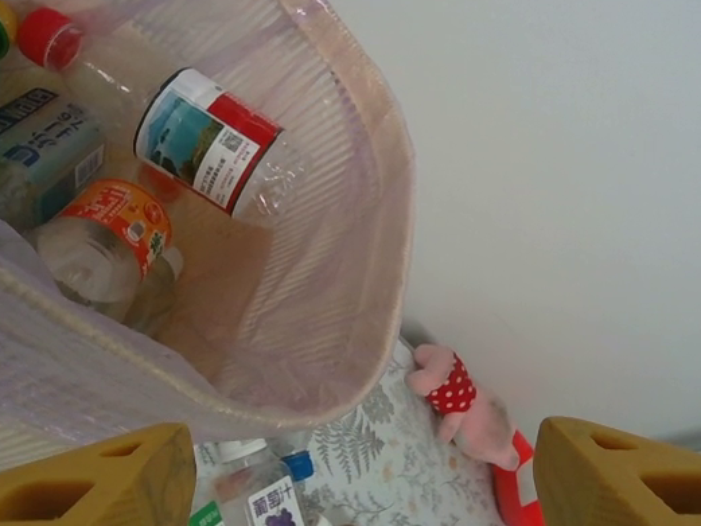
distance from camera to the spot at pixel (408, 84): 22.9 inches
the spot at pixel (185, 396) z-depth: 5.5 inches
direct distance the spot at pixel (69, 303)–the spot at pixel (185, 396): 1.5 inches
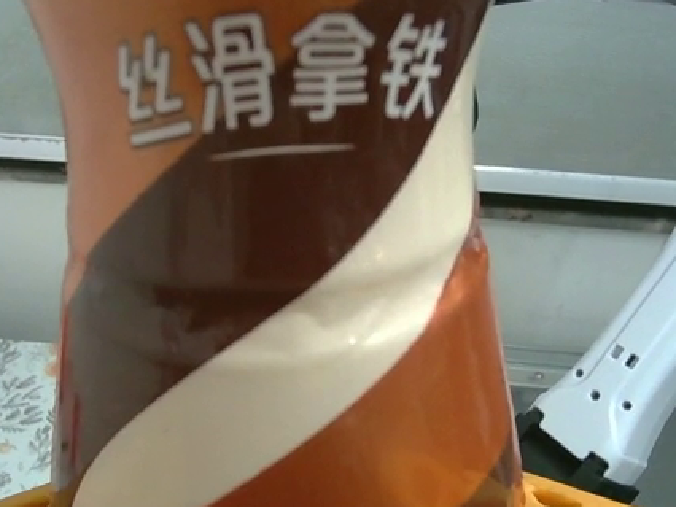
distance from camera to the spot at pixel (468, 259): 2.5 inches
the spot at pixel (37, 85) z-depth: 25.8 inches
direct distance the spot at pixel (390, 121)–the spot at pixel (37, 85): 27.8 inches
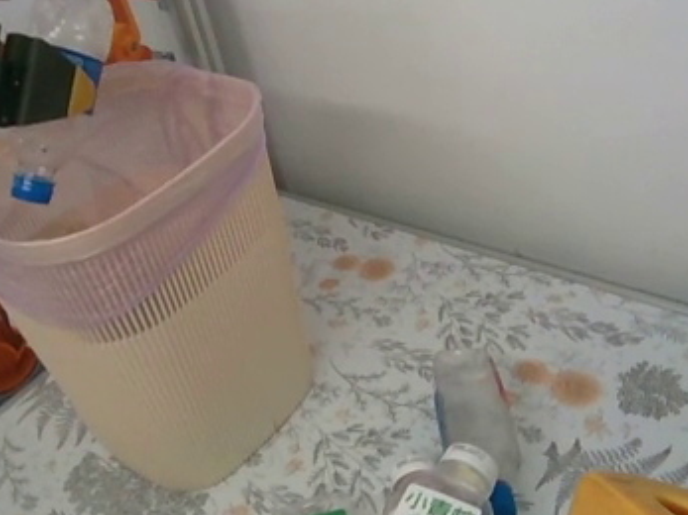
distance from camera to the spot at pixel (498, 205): 35.1 inches
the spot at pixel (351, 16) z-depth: 34.2 inches
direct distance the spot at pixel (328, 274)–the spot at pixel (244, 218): 11.7 inches
